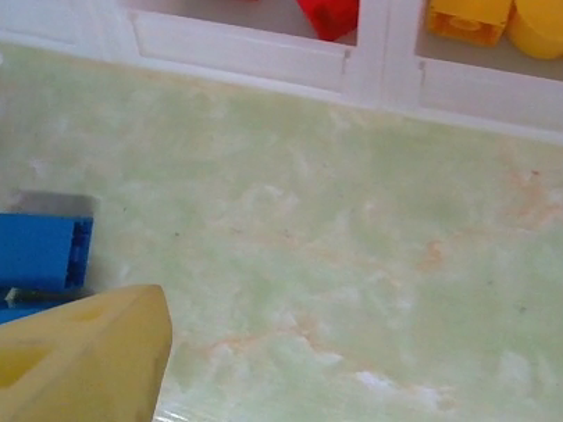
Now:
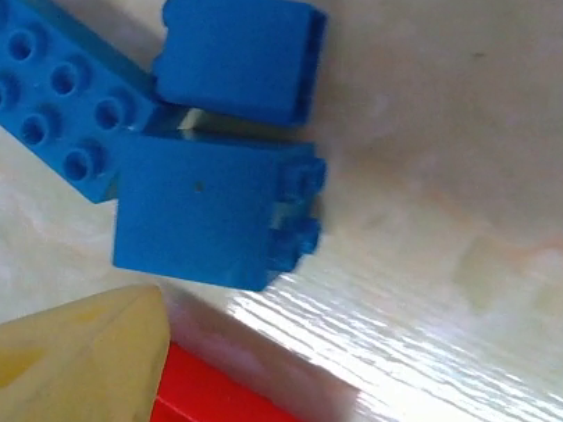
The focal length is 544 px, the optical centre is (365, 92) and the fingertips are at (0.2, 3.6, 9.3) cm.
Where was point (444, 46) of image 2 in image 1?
[158, 230]
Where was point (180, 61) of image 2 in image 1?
out of view
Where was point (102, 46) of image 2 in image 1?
out of view
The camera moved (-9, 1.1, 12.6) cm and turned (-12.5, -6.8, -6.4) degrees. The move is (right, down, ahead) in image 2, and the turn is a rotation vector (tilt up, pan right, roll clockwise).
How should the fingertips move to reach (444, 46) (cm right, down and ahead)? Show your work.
Same point in image 1: (158, 230)
Lens distortion: small
Corrected for the turn = (158, 230) rotated by (12.5, 6.8, 6.4) degrees = (227, 87)
Disparity in x = 227 - 444 = -217 px
Pixels from centre = 227 - 365 = -138 px
Depth = (focal length × move right - pixels from centre × move ahead) / disparity = (544 × (-9) - (-138) × 12.6) / (-217) = (-4896 - (-1738.8)) / (-217) = -3157.2 / (-217) = 14.5 cm
Right of the camera = (x - centre x) × depth / focal length = (444 - 365) × 14.5 / 544 = 2.1 cm
Down from the camera = (y - centre y) × depth / focal length = (46 - 92) × 14.5 / 544 = -1.2 cm
From the fingertips = (right, down, depth) - fingertips = (2.1, -1.2, 14.5) - (0.2, 3.6, 9.3) = (1.9, -4.8, 5.2) cm
Between the fingers? no
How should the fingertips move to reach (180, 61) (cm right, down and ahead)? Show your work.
Same point in image 1: out of view, so can't triangulate
Depth by eye ≈ 14.1 cm
Right of the camera = (x - centre x) × depth / focal length = (180 - 365) × 14.1 / 544 = -4.8 cm
Down from the camera = (y - centre y) × depth / focal length = (61 - 92) × 14.1 / 544 = -0.8 cm
From the fingertips = (right, down, depth) - fingertips = (-4.8, -0.8, 14.1) - (0.2, 3.6, 9.3) = (-5.0, -4.4, 4.8) cm
Between the fingers? no
